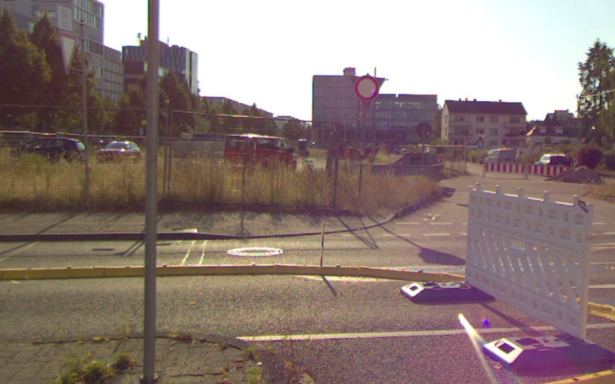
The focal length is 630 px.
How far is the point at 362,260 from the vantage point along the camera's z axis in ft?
27.1

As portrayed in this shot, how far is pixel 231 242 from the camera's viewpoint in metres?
9.80

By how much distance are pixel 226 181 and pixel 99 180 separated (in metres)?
2.59

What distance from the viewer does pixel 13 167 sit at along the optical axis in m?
16.1

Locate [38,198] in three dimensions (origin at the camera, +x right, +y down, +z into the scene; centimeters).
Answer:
(-515, 9, 1324)

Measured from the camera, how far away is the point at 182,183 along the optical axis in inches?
540

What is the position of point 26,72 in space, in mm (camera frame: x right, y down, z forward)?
(-23512, -9839, 57357)

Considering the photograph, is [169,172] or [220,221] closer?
[220,221]

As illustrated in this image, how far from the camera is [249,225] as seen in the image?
1140 centimetres

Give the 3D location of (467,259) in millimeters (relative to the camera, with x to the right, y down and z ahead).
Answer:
(1637, 662, 6312)

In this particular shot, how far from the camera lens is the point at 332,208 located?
13812mm

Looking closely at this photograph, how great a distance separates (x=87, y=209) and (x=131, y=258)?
183 inches

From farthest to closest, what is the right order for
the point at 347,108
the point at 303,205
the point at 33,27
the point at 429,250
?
the point at 33,27
the point at 347,108
the point at 303,205
the point at 429,250

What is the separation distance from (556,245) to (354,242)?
506 cm

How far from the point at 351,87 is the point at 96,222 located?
6.37 meters

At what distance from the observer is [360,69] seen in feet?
48.5

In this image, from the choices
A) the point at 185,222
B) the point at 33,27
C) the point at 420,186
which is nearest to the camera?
the point at 185,222

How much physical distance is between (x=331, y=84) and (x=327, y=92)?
21cm

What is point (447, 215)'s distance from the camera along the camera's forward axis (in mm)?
13726

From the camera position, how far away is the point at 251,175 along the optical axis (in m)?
13.7

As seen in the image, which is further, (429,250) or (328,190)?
(328,190)

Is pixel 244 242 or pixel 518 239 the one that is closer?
pixel 518 239

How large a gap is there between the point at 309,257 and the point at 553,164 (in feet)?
110
